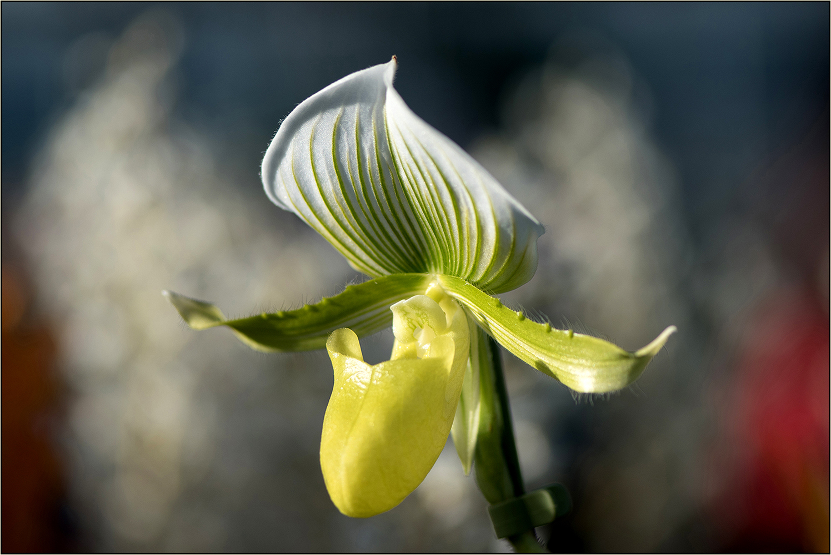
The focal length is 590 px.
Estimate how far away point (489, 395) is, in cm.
11.7
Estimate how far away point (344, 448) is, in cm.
10.0
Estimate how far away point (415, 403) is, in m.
0.103
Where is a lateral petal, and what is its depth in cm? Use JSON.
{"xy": [556, 344], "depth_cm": 10.4}
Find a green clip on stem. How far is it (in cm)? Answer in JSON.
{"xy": [529, 510], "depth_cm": 11.1}
